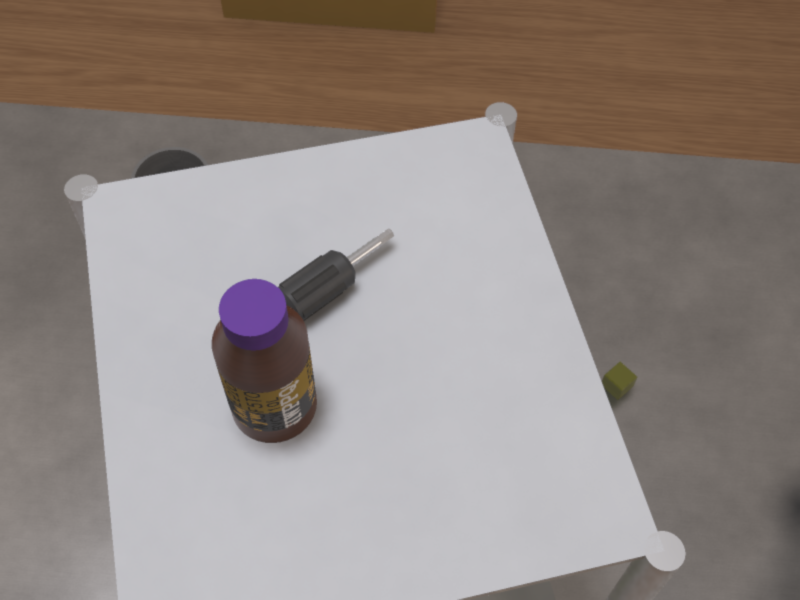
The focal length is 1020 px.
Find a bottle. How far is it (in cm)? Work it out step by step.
Pixel: (264, 362)
Edges: (217, 368), (310, 353)
Apparent size = √((310 - 217)² + (368 - 353)²) = 94 px
Physical size ≈ 4.4 cm
Distance from the camera = focal length · physical size / apparent size = 1020 · 4.4 / 94 = 47.7 cm
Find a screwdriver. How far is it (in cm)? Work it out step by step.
Pixel: (326, 277)
Edges: (328, 252), (351, 285)
Apparent size = √((351 - 328)² + (285 - 252)²) = 40 px
Physical size ≈ 2.2 cm
Distance from the camera = focal length · physical size / apparent size = 1020 · 2.2 / 40 = 56.1 cm
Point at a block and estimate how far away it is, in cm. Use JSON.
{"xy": [619, 380], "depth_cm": 83.9}
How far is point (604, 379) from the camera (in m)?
0.847
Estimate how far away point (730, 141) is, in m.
2.106
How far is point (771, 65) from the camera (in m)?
2.219
